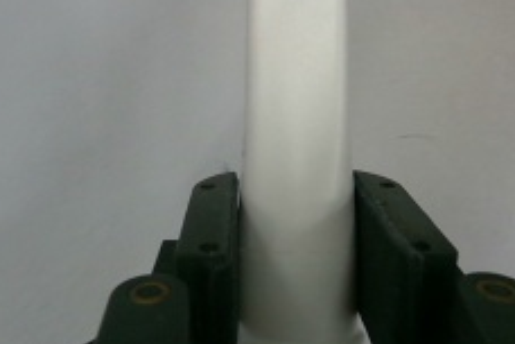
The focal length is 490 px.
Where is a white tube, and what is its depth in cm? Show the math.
Pixel: (297, 317)
Edge pixels: (247, 132), (346, 132)
Size in the image = 346 − 247 = 99 px
Real size ≈ 1.6 cm
Distance = focal length × real size ÷ size in the image = 490 × 1.6 ÷ 99 = 7.9 cm
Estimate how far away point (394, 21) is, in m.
0.185
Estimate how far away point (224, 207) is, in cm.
7.7
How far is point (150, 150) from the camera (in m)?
0.160
